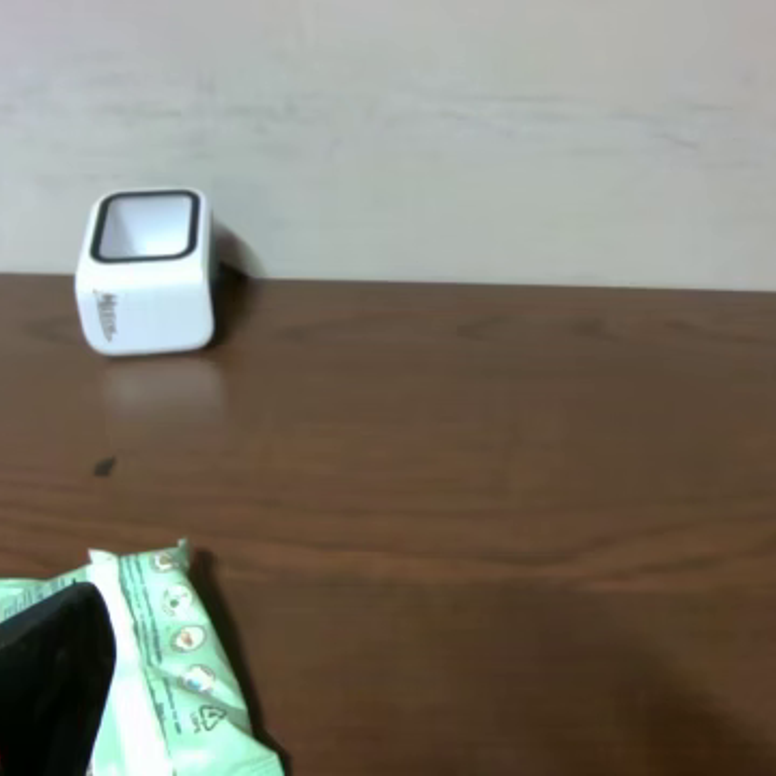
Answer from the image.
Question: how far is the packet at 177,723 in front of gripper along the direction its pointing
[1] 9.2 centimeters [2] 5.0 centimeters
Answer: 1

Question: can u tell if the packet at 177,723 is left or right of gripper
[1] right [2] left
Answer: 2

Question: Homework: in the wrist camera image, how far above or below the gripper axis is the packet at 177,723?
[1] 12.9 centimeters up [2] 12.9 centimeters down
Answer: 2

